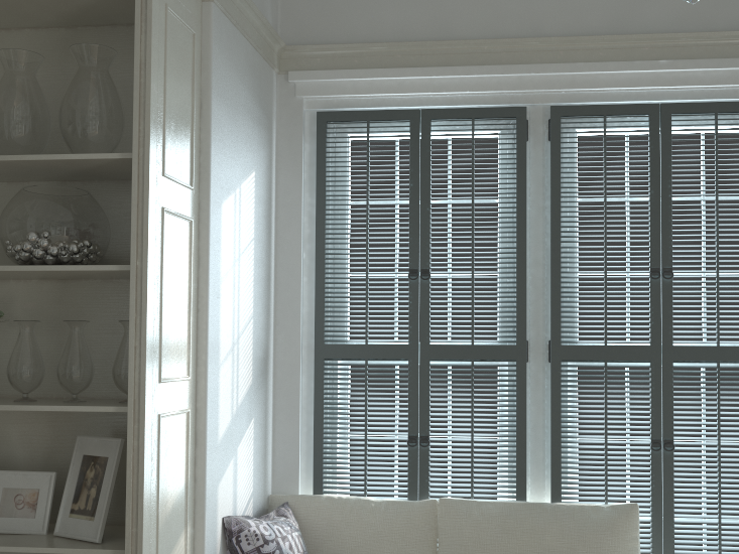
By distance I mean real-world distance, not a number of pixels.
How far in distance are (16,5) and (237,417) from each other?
1.53m

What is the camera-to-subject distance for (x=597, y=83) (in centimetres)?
357

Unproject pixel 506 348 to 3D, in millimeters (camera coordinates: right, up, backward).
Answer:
(547, -284, -3537)

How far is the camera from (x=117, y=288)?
2.98 m

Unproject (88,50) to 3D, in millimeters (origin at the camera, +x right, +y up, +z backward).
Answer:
(-857, 690, -2813)

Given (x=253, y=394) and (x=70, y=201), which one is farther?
(x=253, y=394)

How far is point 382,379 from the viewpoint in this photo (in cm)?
362

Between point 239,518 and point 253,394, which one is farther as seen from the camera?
point 253,394

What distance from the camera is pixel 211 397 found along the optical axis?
296 cm

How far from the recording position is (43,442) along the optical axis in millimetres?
2983

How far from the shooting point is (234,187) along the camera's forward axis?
10.6ft

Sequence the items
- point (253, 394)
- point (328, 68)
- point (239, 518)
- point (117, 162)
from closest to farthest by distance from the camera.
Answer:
point (117, 162)
point (239, 518)
point (253, 394)
point (328, 68)

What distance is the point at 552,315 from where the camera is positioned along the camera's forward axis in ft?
11.5

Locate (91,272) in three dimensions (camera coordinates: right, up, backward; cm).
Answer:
(-83, 1, -271)

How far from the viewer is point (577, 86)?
359cm

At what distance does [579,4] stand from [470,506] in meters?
2.06

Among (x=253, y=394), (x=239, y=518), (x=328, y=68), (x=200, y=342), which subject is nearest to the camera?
(x=200, y=342)

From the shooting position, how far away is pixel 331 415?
12.2 ft

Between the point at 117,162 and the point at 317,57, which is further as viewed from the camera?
the point at 317,57

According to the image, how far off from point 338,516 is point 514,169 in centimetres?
157

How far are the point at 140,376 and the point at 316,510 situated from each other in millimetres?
1256

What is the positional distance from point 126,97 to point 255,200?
653 millimetres

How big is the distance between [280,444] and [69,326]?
3.82 feet
